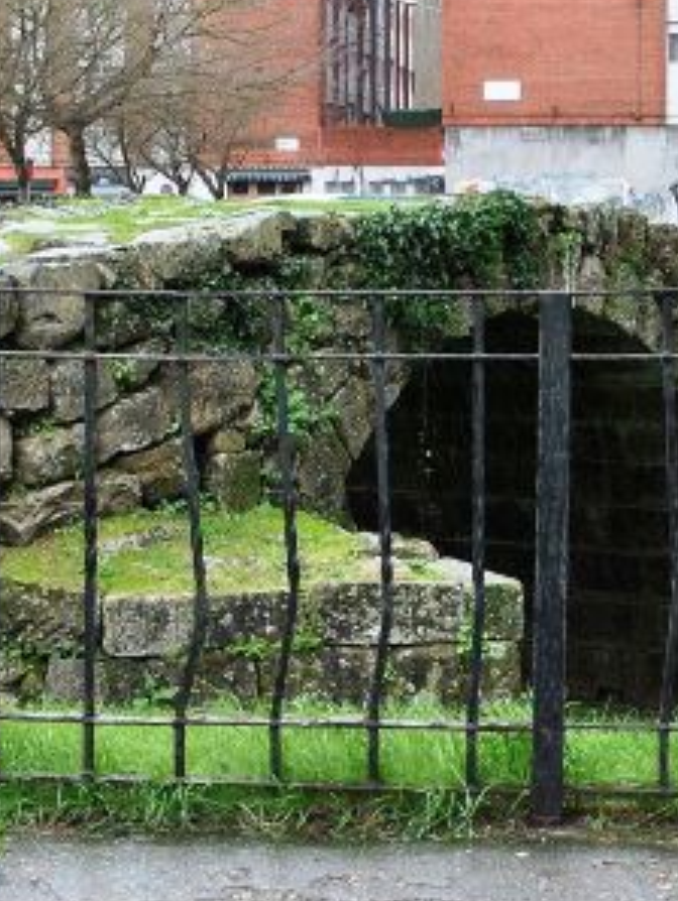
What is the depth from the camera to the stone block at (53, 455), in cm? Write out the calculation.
Edges: (16, 453), (82, 453)
True size parallel to the image plane ≈ 30.3 cm
Size in the image = 82 - 16 = 66 px
Focal length ≈ 2210 px
Distance = focal length × true size / size in the image = 2210 × 30.3 / 66 = 1014.6 cm
